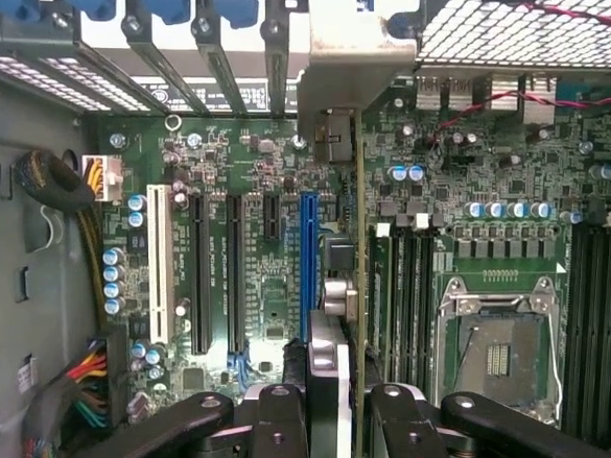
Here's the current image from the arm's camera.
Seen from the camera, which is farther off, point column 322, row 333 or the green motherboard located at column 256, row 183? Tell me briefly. Looks like the green motherboard located at column 256, row 183.
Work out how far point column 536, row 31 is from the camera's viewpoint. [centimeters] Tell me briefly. 15.7 centimeters from the camera.
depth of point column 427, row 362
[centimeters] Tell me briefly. I'd estimate 24.3 centimeters.
